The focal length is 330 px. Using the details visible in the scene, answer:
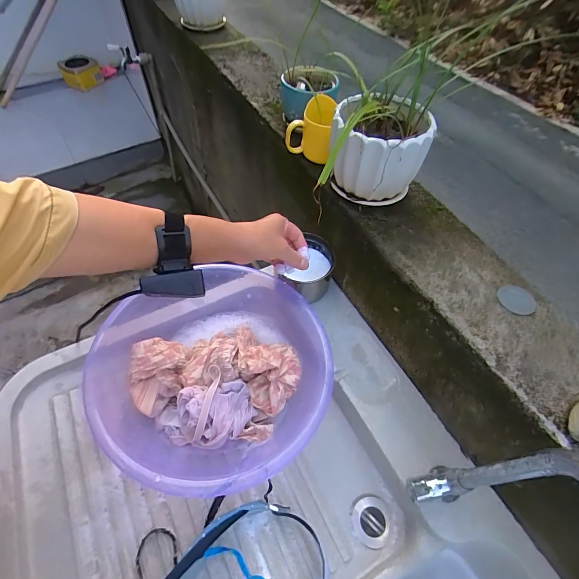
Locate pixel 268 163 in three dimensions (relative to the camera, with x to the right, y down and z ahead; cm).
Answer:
(-4.3, -25.6, 67.8)

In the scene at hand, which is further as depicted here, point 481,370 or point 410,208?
point 410,208

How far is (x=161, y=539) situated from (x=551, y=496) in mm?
455

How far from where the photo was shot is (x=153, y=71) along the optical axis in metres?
1.236

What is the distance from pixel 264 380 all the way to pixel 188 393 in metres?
0.105

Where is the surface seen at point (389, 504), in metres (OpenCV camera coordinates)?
(0.141, 0.304, 0.471)

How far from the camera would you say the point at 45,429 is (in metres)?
0.476

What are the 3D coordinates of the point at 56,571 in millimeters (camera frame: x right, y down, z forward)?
(-274, 331, 391)

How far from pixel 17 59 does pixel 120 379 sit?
2168 millimetres

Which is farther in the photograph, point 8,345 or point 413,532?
point 8,345

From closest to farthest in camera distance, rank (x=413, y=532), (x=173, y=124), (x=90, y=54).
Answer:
(x=413, y=532), (x=173, y=124), (x=90, y=54)

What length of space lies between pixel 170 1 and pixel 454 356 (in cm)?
106.5

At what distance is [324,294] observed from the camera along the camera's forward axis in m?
0.597

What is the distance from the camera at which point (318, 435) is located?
520mm

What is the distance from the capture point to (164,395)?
491 millimetres

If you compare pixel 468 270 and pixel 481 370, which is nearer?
pixel 481 370

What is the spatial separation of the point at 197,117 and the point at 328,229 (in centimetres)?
69.4

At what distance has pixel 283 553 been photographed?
0.427 meters

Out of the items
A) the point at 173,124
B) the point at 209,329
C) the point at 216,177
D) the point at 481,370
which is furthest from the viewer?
the point at 173,124

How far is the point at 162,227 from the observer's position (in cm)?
36.1

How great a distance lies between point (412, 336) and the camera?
0.473 meters

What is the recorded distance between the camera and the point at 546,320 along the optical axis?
40.0 cm

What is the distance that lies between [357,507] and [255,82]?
0.790 metres
